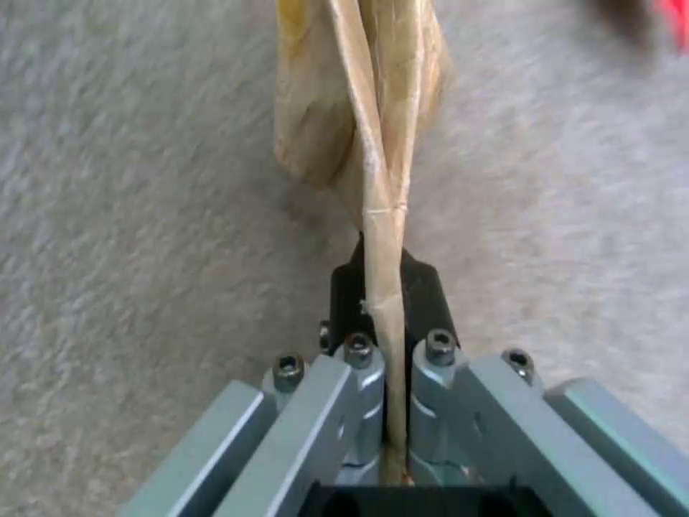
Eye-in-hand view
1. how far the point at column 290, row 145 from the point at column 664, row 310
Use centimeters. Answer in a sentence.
The distance from the point at column 290, row 145 to the point at column 664, row 310 is 24.6 centimeters.
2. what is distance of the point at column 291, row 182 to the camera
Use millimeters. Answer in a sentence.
Relative to the camera, the point at column 291, row 182 sits at a depth of 146 millimeters.
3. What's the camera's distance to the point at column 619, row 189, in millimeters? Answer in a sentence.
The point at column 619, row 189 appears at a camera distance of 205 millimeters.
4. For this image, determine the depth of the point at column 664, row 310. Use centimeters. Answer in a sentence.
The point at column 664, row 310 has a depth from the camera of 21.8 centimeters.
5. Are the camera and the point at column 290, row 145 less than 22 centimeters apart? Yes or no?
Yes
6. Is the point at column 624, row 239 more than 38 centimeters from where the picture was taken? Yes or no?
No
